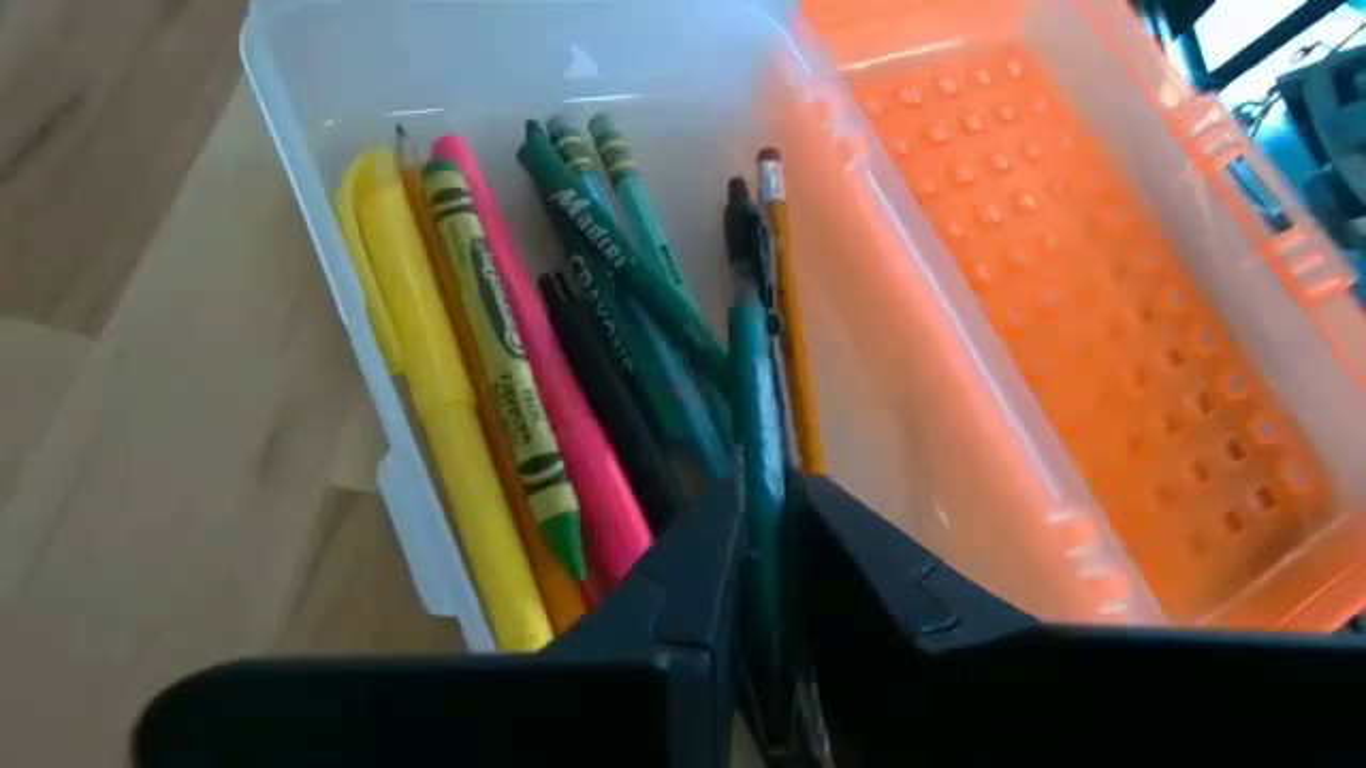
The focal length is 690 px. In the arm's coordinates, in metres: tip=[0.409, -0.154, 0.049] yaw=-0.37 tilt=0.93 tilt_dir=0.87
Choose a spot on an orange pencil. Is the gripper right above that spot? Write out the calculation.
Orange pencil: at (558, 587)
Spot straight below the gripper: (656, 572)
Gap right in the picture ≈ -0.022 m
Gap up in the picture ≈ -0.006 m
Picture right, in the arm's axes = (cos(yaw), sin(yaw)) = (cos(-0.37), sin(-0.37)) = (0.932, -0.362)
Picture up, in the arm's axes = (-sin(yaw), cos(yaw)) = (0.362, 0.932)
Move = gap right × picture right + gap up × picture up = -0.022 × (0.932, -0.362) + (-0.006) × (0.362, 0.932) = (-0.023, 0.002) m
New position = tip + move = (0.409, -0.154) + (-0.023, 0.002) = (0.386, -0.152) m
Length of the move = √((-0.023)² + 0.002²) = 0.023 m
Lined up (within 0.02 m)? 0.023 ≥ 0.02, so no
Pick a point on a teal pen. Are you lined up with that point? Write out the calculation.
Teal pen: at (705, 440)
Spot straight below the gripper: (656, 572)
Gap right in the picture ≈ 0.005 m
Gap up in the picture ≈ 0.026 m
Picture right, in the arm's axes = (cos(yaw), sin(yaw)) = (cos(-0.37), sin(-0.37)) = (0.932, -0.362)
Picture up, in the arm's axes = (-sin(yaw), cos(yaw)) = (0.362, 0.932)
Move = gap right × picture right + gap up × picture up = 0.005 × (0.932, -0.362) + 0.026 × (0.362, 0.932) = (0.014, 0.022) m
New position = tip + move = (0.409, -0.154) + (0.014, 0.022) = (0.423, -0.132) m
Length of the move = √(0.014² + 0.022²) = 0.026 m
Lined up (within 0.02 m)? 0.026 ≥ 0.02, so no
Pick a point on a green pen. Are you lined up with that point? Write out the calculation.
Green pen: at (570, 205)
Spot straight below the gripper: (656, 572)
Gap right in the picture ≈ -0.030 m
Gap up in the picture ≈ 0.078 m
Picture right, in the arm's axes = (cos(yaw), sin(yaw)) = (cos(-0.37), sin(-0.37)) = (0.932, -0.362)
Picture up, in the arm's axes = (-sin(yaw), cos(yaw)) = (0.362, 0.932)
Move = gap right × picture right + gap up × picture up = -0.030 × (0.932, -0.362) + 0.078 × (0.362, 0.932) = (0.000, 0.084) m
New position = tip + move = (0.409, -0.154) + (0.000, 0.084) = (0.409, -0.070) m
Length of the move = √(0.000² + 0.084²) = 0.084 m
Lined up (within 0.02 m)? 0.084 ≥ 0.02, so no
